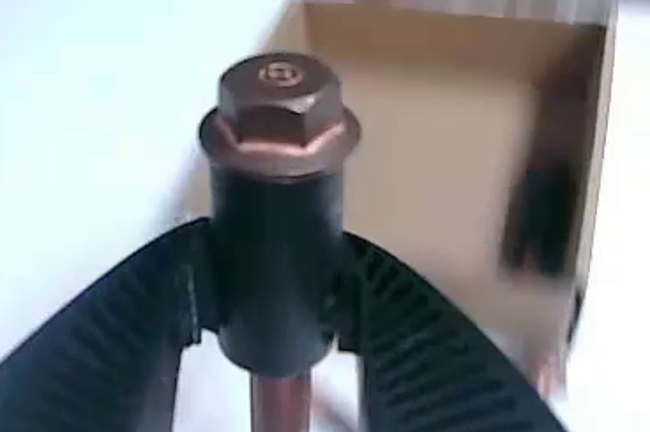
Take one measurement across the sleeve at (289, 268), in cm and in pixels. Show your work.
Physical span ~ 2.1 cm
Edges: (211, 268), (341, 268)
Apparent span = 341 - 211 = 130 px
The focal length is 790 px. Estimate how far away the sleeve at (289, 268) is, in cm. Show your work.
Depth = focal length * physical span / apparent span = 790 * 2.1 / 130 = 12.8 cm
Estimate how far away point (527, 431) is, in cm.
8.8
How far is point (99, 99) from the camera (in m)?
0.449
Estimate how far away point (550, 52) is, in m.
0.383
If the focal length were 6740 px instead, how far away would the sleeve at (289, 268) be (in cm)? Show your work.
Depth = focal length * physical span / apparent span = 6740 * 2.1 / 130 = 108.9 cm
